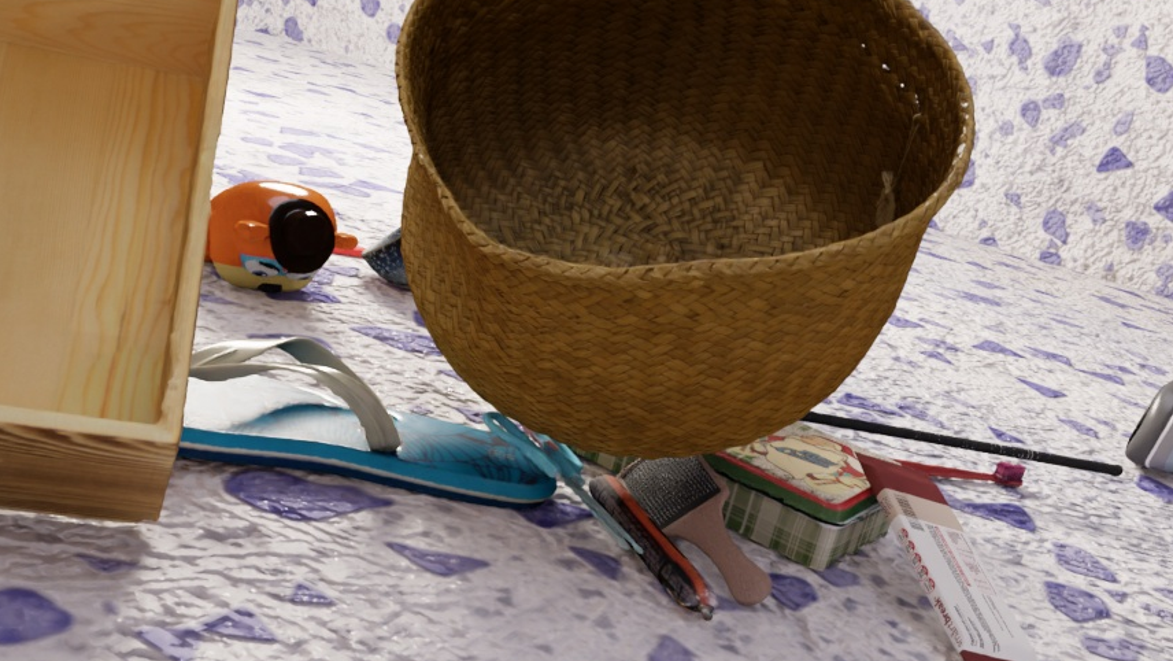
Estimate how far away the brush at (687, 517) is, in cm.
69.2
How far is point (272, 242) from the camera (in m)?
0.94
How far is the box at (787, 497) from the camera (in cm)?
79.8
